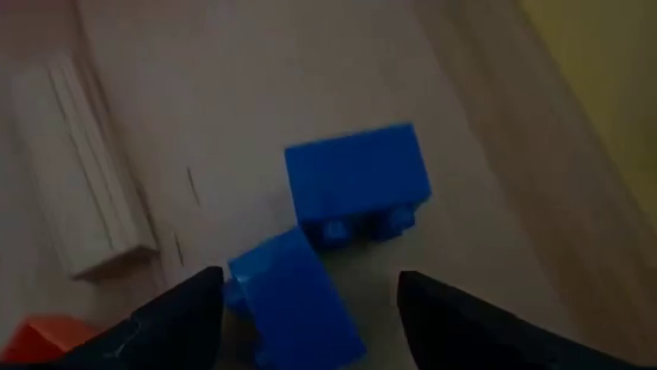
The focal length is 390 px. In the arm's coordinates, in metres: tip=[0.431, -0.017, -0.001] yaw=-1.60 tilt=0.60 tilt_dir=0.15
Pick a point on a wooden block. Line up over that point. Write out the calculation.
Wooden block: pixel (85, 167)
Spot straight below the gripper: (316, 282)
Offset right in the picture ≈ -0.069 m
Offset up in the picture ≈ 0.034 m
Picture right, in the arm's axes = (cos(yaw), sin(yaw)) = (cos(-1.60), sin(-1.60)) = (-0.029, -1.000)
Picture up, in the arm's axes = (-sin(yaw), cos(yaw)) = (1.000, -0.029)
Move = offset right · picture right + offset up · picture up = -0.069 · (-0.029, -1.000) + 0.034 · (1.000, -0.029) = (0.036, 0.068) m
Target = tip + move = (0.431, -0.017) + (0.036, 0.068) = (0.467, 0.051) m
Length of the move = √(0.036² + 0.068²) = 0.077 m
Already lined up (within 0.02 m)? 0.077 ≥ 0.02, so no
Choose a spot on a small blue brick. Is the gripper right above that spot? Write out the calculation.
Small blue brick: pixel (297, 307)
Spot straight below the gripper: (316, 282)
Offset right in the picture ≈ -0.004 m
Offset up in the picture ≈ -0.007 m
Picture right, in the arm's axes = (cos(yaw), sin(yaw)) = (cos(-1.60), sin(-1.60)) = (-0.029, -1.000)
Picture up, in the arm's axes = (-sin(yaw), cos(yaw)) = (1.000, -0.029)
Move = offset right · picture right + offset up · picture up = -0.004 · (-0.029, -1.000) + (-0.007) · (1.000, -0.029) = (-0.007, 0.004) m
Target = tip + move = (0.431, -0.017) + (-0.007, 0.004) = (0.424, -0.013) m
Length of the move = √((-0.007)² + 0.004²) = 0.008 m
Lined up (within 0.02 m)? 0.008 < 0.02, so yes
